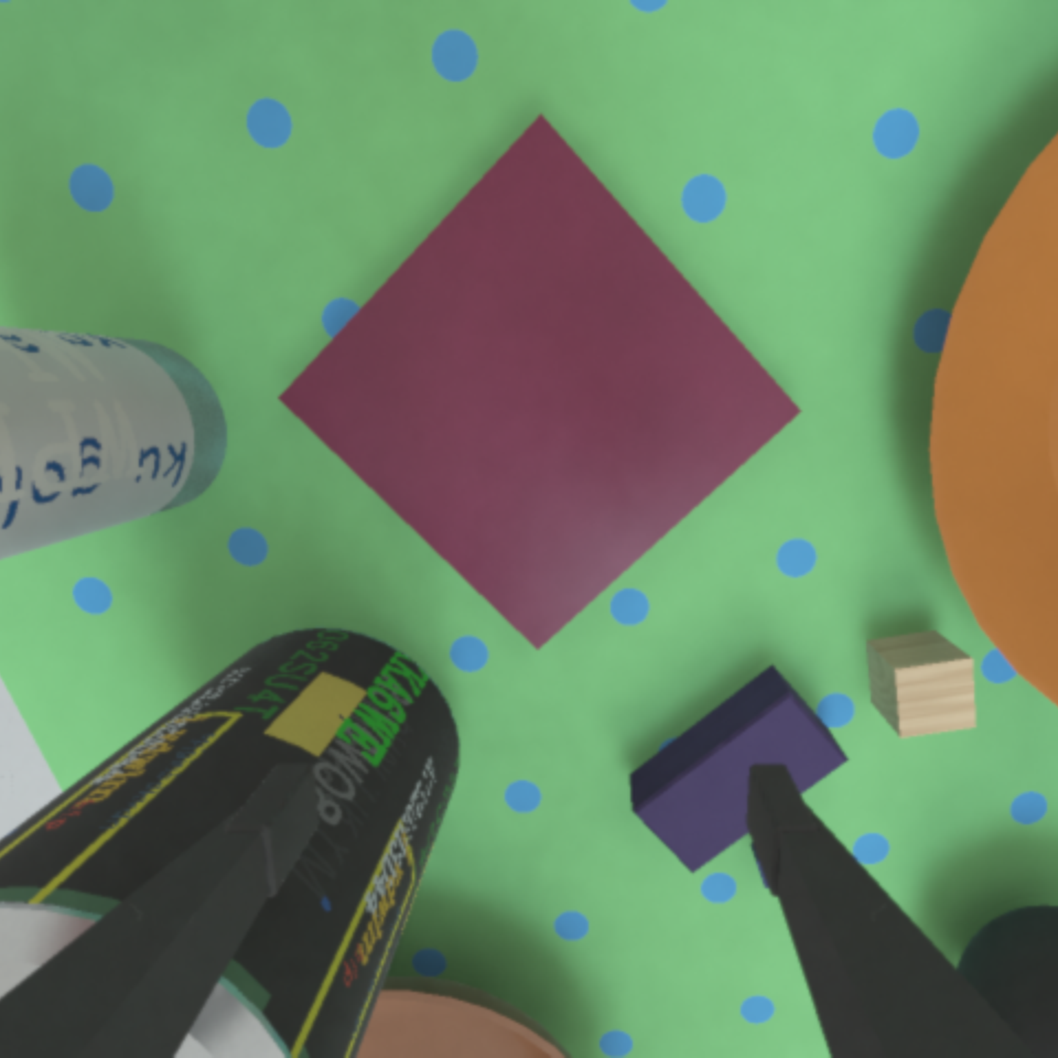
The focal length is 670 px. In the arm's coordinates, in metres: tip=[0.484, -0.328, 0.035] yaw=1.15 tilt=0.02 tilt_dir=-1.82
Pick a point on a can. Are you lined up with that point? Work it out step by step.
Can: at (170, 801)
Going straight down, the gripper lands at: (565, 597)
Error right in the picture ≈ -0.061 m
Error up in the picture ≈ -0.011 m
Picture right, in the arm's axes = (cos(yaw), sin(yaw)) = (cos(1.15), sin(1.15)) = (0.408, 0.913)
Picture up, in the arm's axes = (-sin(yaw), cos(yaw)) = (-0.913, 0.408)
Move = error right * picture right + error up * picture up = -0.061 * (0.408, 0.913) + (-0.011) * (-0.913, 0.408) = (-0.015, -0.060) m
New position = tip + move = (0.484, -0.328) + (-0.015, -0.060) = (0.469, -0.388) m
Length of the move = sqrt((-0.015)^2 + (-0.060)^2) = 0.062 m
Lined up (within 0.02 m)? 0.062 >= 0.02, so no
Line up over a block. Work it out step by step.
Block: at (717, 761)
Going straight down, the gripper lands at: (565, 597)
Error right in the picture ≈ 0.041 m
Error up in the picture ≈ -0.041 m
Picture right, in the arm's axes = (cos(yaw), sin(yaw)) = (cos(1.15), sin(1.15)) = (0.408, 0.913)
Picture up, in the arm's axes = (-sin(yaw), cos(yaw)) = (-0.913, 0.408)
Move = error right * picture right + error up * picture up = 0.041 * (0.408, 0.913) + (-0.041) * (-0.913, 0.408) = (0.054, 0.021) m
New position = tip + move = (0.484, -0.328) + (0.054, 0.021) = (0.538, -0.307) m
Length of the move = sqrt(0.054^2 + 0.021^2) = 0.058 m
Lined up before moving (within 0.02 m)? 0.058 >= 0.02, so no
